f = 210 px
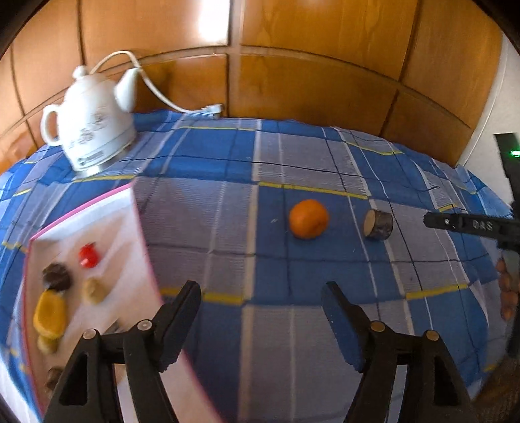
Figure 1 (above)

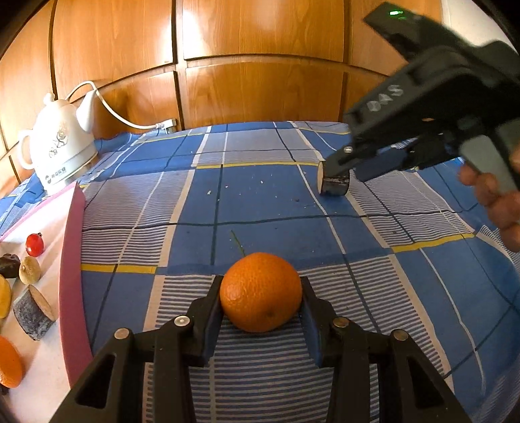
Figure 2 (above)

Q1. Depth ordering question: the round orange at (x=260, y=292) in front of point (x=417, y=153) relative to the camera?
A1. Yes

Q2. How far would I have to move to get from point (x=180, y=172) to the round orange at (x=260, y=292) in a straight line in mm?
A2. roughly 203 mm

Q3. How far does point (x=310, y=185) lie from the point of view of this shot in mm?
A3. 216 mm.

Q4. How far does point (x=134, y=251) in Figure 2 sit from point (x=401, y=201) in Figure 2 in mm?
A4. Around 273 mm.

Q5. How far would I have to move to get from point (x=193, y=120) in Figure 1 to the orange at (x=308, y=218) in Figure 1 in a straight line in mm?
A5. About 335 mm, straight-line.

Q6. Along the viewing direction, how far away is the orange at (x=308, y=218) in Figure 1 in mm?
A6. Approximately 199 mm.

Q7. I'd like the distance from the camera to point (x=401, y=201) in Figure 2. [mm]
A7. 199 mm.

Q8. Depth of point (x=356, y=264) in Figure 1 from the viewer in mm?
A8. Close to 200 mm.

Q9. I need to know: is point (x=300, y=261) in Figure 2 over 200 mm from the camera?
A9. No

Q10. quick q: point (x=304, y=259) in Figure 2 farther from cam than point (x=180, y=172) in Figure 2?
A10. No

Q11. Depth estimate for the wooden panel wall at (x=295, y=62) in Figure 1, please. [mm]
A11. Looks like 336 mm.

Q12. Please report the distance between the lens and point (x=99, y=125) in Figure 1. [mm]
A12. 230 mm or so.

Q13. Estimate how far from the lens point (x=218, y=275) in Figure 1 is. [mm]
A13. Around 179 mm.

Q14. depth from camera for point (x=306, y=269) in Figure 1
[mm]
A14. Estimated at 193 mm.

